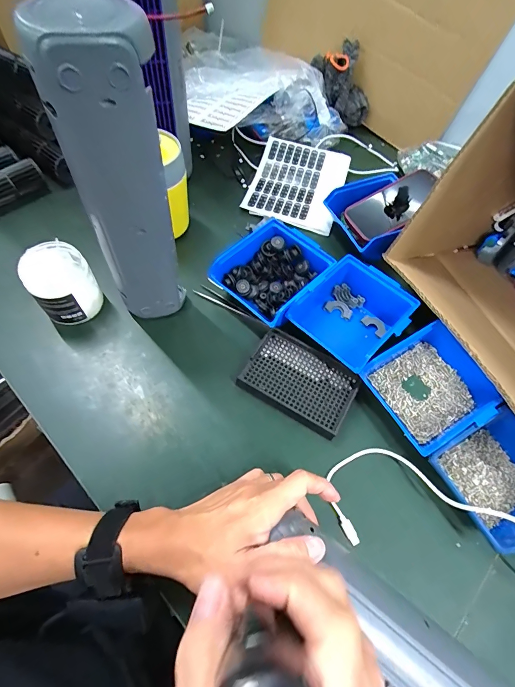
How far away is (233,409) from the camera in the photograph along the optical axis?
1.404 ft

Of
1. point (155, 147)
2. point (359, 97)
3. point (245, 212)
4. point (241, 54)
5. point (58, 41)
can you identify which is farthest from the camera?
point (241, 54)

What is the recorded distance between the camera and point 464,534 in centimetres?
38.0

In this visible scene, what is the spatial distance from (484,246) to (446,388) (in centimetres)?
24.6

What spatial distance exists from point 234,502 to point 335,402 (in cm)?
18.4

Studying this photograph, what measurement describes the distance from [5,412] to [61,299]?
823 mm

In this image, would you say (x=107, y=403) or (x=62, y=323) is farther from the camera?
(x=62, y=323)

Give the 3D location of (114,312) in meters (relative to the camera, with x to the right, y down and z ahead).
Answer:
(-0.202, -0.043, 0.498)

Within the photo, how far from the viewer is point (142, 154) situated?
31.7cm

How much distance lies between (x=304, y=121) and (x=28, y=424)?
0.744 meters

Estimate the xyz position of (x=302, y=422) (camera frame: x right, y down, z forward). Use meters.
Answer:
(0.054, 0.096, 0.425)

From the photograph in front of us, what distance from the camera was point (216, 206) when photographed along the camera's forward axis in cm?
61.7

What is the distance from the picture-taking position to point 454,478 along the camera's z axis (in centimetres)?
40.1

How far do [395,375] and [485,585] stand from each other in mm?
235

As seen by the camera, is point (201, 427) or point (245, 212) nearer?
point (201, 427)

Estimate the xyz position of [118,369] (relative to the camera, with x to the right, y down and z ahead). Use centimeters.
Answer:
(-17.5, 3.2, 44.4)

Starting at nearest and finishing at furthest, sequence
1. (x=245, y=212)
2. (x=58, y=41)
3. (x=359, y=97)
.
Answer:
(x=58, y=41) → (x=245, y=212) → (x=359, y=97)

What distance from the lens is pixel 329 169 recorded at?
25.52 inches

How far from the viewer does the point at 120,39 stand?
0.228m

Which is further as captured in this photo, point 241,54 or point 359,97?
point 241,54

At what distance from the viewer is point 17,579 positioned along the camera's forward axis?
282 mm

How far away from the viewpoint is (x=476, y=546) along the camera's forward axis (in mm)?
377

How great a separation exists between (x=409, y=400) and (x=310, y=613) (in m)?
0.339
